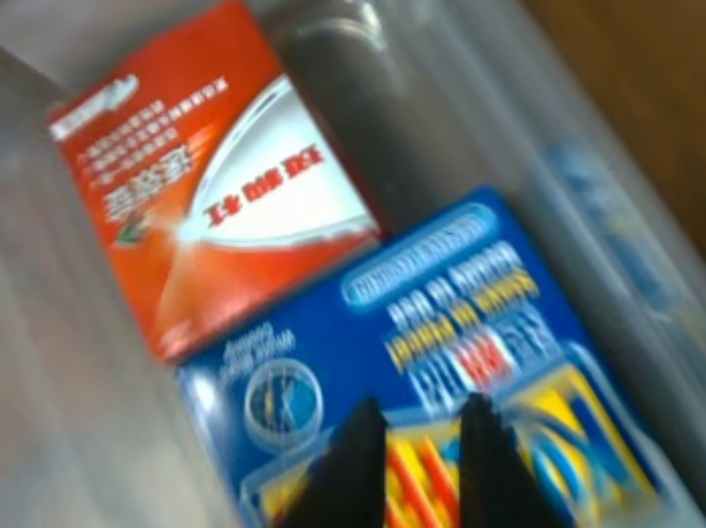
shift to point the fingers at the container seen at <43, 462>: Left 12.3 centimeters, then down 9.2 centimeters
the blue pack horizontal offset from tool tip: Right 0.4 centimeters
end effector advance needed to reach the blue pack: 6.9 centimeters
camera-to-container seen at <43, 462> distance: 21.1 centimeters
